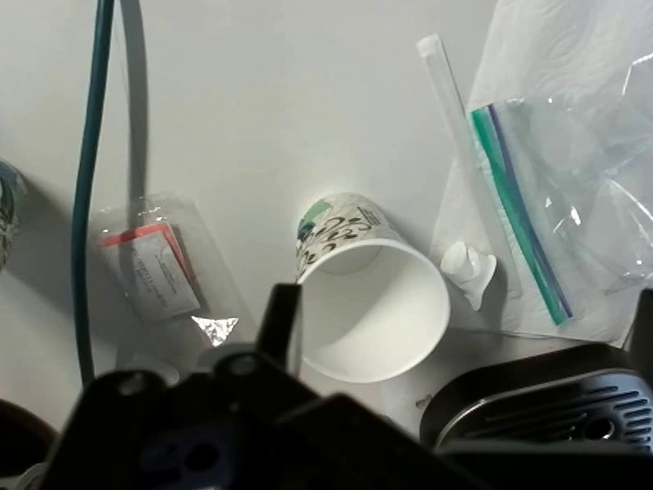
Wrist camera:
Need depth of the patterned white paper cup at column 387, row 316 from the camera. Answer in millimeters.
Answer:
385mm
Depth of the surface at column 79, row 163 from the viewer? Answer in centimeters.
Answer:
35.8cm
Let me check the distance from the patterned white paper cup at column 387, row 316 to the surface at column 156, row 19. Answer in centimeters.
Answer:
22.3cm
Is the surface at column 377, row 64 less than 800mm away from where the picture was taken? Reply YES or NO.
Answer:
YES
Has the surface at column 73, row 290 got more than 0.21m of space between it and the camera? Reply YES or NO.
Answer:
YES
